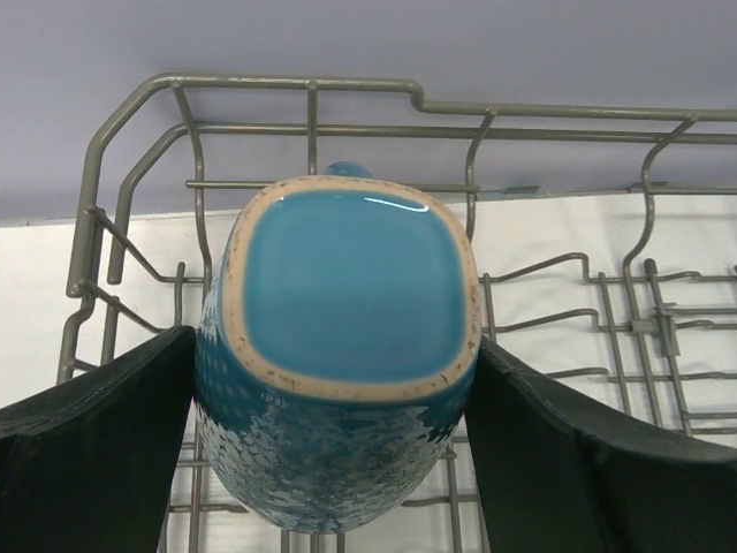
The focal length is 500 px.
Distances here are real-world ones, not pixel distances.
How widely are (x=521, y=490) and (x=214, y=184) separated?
0.619 ft

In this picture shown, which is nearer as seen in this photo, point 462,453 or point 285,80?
point 285,80

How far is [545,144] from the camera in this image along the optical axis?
0.896ft

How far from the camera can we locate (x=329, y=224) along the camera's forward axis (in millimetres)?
102

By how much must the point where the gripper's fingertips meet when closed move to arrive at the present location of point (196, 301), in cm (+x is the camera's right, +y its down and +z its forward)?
(-8.3, -0.5, 12.2)

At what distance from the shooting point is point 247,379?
0.291 ft

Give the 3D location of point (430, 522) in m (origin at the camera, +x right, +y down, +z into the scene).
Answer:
(0.030, 0.122, 0.246)

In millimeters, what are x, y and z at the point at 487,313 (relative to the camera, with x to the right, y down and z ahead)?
(67, 21, 284)

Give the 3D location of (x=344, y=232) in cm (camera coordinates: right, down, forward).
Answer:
(-0.5, -0.9, 10.2)

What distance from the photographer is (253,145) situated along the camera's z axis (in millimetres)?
243

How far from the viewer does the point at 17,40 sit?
17.0 centimetres

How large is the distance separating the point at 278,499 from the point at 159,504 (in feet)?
0.090

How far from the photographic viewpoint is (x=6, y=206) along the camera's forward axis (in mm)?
273

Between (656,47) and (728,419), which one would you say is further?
(728,419)

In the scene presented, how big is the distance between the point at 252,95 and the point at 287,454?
16.4cm

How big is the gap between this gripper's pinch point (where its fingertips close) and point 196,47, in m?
0.123

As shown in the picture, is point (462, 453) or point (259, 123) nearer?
point (259, 123)

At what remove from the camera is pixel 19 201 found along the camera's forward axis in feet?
0.885

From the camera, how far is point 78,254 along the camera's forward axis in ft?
0.580

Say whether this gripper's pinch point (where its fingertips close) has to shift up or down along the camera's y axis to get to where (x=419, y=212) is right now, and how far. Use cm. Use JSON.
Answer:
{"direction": "up", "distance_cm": 3.2}

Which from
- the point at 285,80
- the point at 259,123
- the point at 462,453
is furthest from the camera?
the point at 462,453

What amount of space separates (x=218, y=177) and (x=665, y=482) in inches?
9.71

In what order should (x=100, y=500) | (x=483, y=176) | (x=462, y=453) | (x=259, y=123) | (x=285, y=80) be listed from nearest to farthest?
(x=100, y=500)
(x=285, y=80)
(x=259, y=123)
(x=462, y=453)
(x=483, y=176)

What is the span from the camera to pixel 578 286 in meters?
0.295

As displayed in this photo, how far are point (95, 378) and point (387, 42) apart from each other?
0.521ft

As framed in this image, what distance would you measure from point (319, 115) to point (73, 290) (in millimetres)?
128

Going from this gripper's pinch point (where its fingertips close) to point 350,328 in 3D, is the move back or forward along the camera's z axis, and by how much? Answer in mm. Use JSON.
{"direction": "back", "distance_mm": 55}
